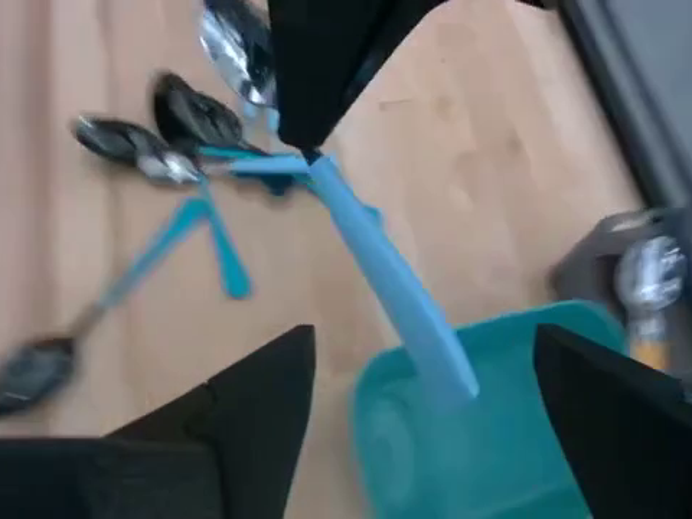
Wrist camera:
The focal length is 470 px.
A string stretched from the teal bin at pixel (493, 431) to point (56, 382) would measure 313mm.
Point (81, 402) lies at roughly 328mm from the camera.
The Euclidean distance from point (81, 402) to point (137, 473) measures 337mm.
Measured from the camera, the farther of point (552, 146) and the teal bin at pixel (493, 431) is point (552, 146).
